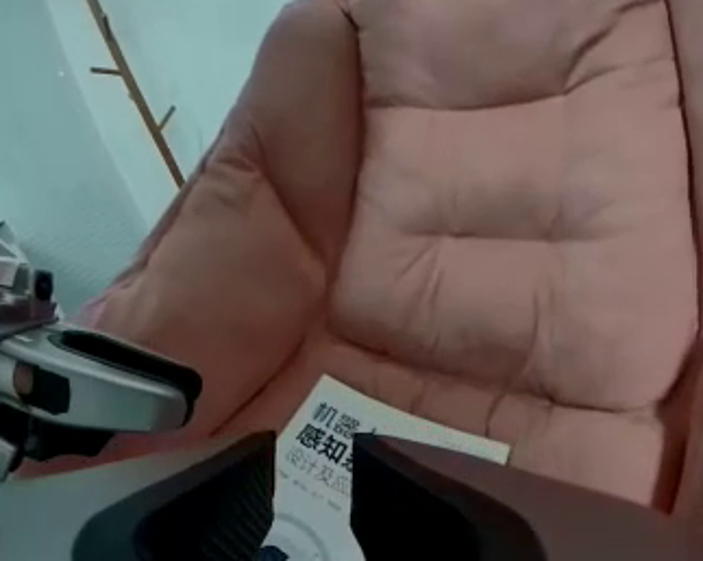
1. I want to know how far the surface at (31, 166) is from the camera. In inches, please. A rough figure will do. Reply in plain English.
Seen from the camera, the surface at (31, 166) lies at a depth of 30 in.
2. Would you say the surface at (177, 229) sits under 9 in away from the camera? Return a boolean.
false
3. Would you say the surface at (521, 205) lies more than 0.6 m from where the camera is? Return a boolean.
false
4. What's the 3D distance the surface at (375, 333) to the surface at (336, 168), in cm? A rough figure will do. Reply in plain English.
As the crow flies, the surface at (375, 333) to the surface at (336, 168) is 20 cm.
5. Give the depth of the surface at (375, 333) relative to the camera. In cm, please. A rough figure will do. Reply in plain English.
In this image, the depth of the surface at (375, 333) is roughly 36 cm.
